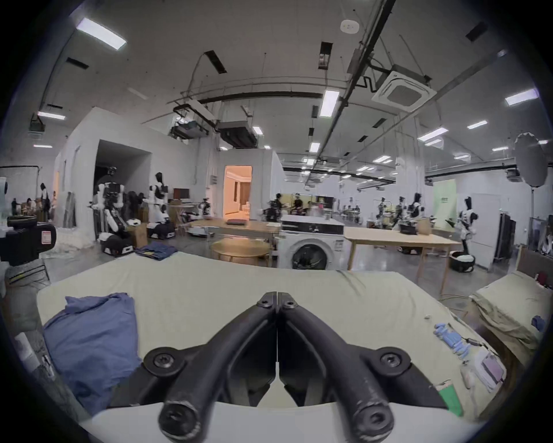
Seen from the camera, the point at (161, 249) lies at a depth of 102 centimeters.
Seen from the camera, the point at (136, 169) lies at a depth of 374 centimeters.
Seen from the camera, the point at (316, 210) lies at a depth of 186 centimeters.
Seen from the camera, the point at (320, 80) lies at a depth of 357 centimeters.
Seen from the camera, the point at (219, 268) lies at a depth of 96 centimeters.
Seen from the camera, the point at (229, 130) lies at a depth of 477 centimeters.
